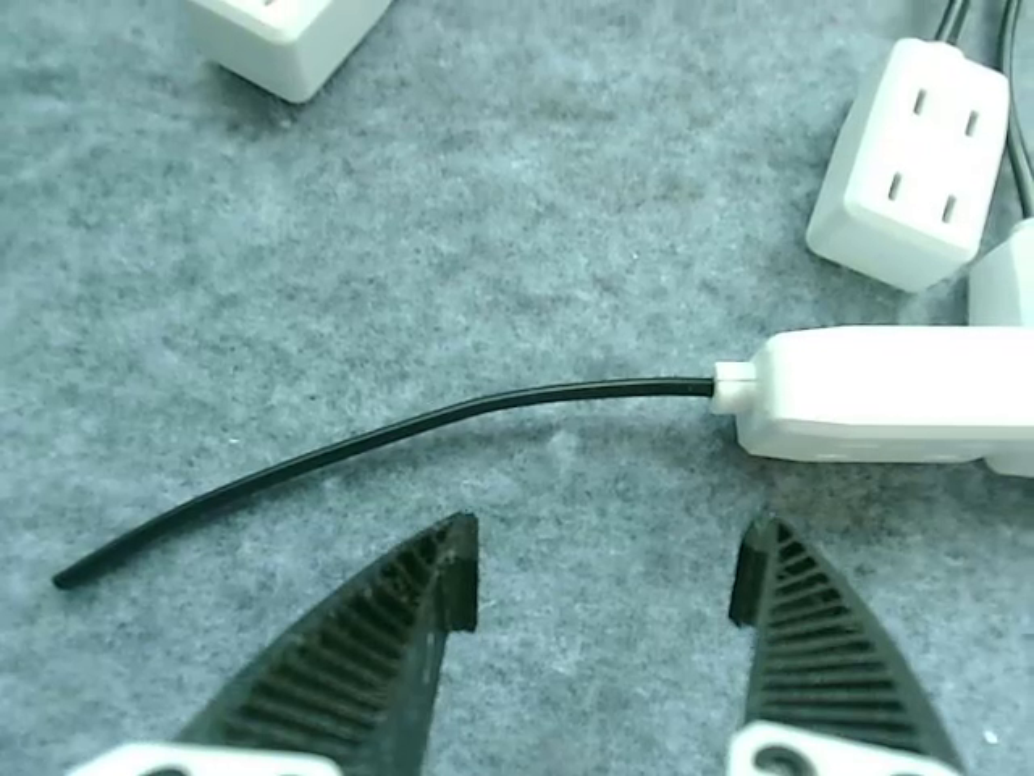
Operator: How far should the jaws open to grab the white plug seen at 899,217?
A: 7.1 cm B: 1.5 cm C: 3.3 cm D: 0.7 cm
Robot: C
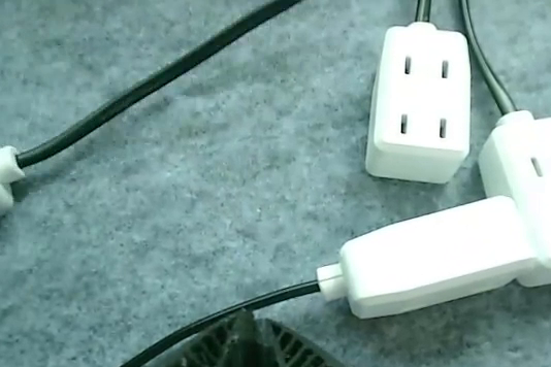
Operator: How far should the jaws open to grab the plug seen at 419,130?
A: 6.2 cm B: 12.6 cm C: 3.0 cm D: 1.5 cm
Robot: C
